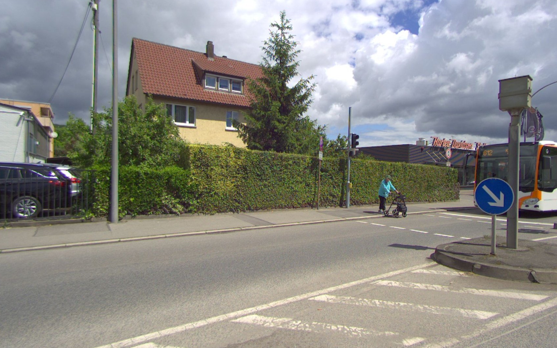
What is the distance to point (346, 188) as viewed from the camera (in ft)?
45.7

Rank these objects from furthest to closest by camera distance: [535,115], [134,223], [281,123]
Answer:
[535,115] > [281,123] > [134,223]

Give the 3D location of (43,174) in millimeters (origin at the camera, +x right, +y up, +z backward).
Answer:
(-6521, 4, -8972)

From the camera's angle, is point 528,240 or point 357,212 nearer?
point 528,240

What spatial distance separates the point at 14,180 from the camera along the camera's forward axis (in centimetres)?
787

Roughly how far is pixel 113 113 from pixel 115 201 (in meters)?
2.36

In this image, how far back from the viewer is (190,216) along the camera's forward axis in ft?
32.4

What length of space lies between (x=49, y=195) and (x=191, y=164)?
153 inches

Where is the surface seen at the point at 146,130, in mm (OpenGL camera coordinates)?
(-3994, 1255, -9810)

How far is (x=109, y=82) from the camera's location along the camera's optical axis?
883cm

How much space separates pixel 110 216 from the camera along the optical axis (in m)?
8.89

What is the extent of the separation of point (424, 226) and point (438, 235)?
4.72ft

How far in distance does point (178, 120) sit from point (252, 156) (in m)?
13.4

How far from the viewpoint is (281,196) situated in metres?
12.3

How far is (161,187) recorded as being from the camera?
984 cm

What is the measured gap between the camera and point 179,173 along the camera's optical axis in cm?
1008

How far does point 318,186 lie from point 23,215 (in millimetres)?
9655

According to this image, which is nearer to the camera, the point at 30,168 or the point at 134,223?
the point at 134,223

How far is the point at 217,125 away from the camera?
24.4 metres

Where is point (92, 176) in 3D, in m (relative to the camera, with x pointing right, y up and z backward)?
(-5.08, -0.07, -8.85)

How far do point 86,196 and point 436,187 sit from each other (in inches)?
679

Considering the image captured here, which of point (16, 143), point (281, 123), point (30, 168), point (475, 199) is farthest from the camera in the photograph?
point (16, 143)

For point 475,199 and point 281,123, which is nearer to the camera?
point 475,199
